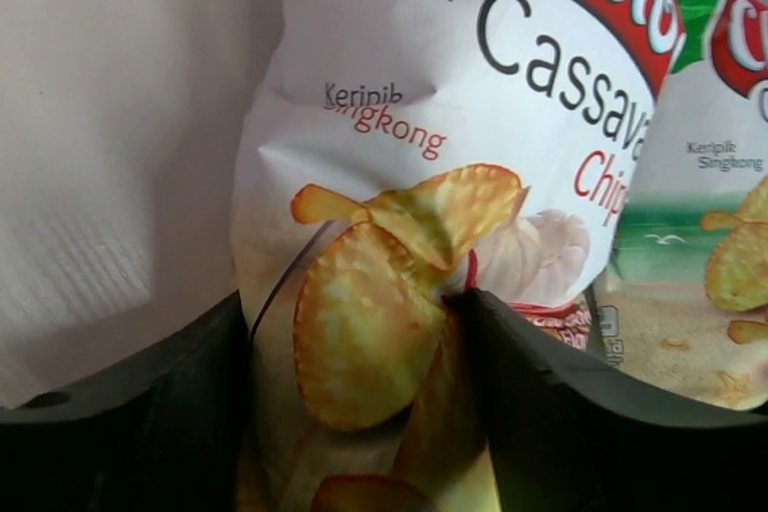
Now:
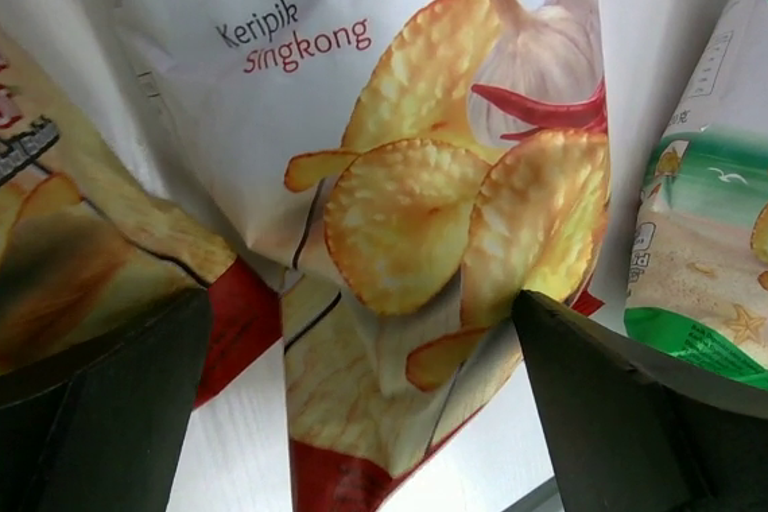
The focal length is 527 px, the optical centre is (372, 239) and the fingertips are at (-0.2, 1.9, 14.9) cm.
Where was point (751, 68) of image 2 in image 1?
[649, 130]
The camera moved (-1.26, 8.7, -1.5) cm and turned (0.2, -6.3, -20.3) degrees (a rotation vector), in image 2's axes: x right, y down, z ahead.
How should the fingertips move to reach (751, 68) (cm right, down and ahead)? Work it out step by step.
In image 1: (649, 130)
Lens distortion: small
Corrected for the turn = (649, 130) rotated by (-0.2, 6.3, 20.3) degrees = (749, 245)
Shift in y = 245 - 68 = 177 px
Pixels from centre = 245 - 239 = 6 px
Depth = (focal length * move down - pixels from centre * move ahead) / shift = (527 * 8.7 - 6 * (-1.5)) / 177 = (4584.9 - (-9)) / 177 = 4593.9 / 177 = 26.0 cm
Right of the camera ~ 19.0 cm
Down from the camera ~ -8.6 cm
Offset = (right, down, depth) - fingertips = (19.0, -8.6, 26.0) - (-0.2, 1.9, 14.9) = (19.2, -10.5, 11.1) cm
Between the fingers? no
